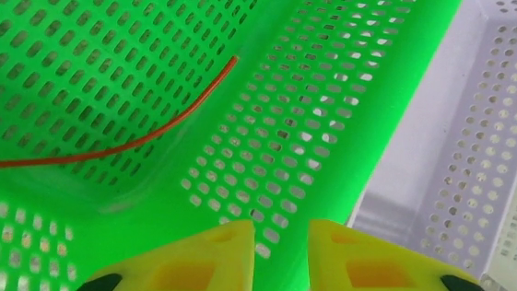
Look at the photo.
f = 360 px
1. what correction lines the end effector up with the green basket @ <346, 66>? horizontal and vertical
3.5 centimetres to the right, then 0.7 centimetres up.
